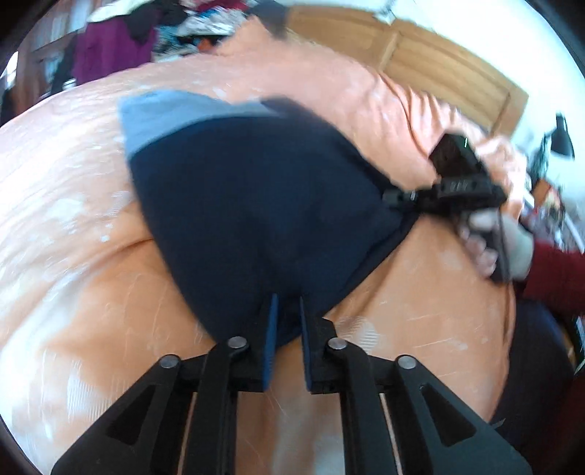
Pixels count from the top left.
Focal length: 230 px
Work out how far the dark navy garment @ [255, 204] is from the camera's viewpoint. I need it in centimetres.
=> 16.6 centimetres
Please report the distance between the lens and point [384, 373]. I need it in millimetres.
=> 61 millimetres
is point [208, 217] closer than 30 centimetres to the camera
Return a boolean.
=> true
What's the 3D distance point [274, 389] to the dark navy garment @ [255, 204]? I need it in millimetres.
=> 129 millimetres
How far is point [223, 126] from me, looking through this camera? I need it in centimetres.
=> 21.4 centimetres
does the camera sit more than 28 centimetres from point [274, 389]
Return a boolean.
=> false
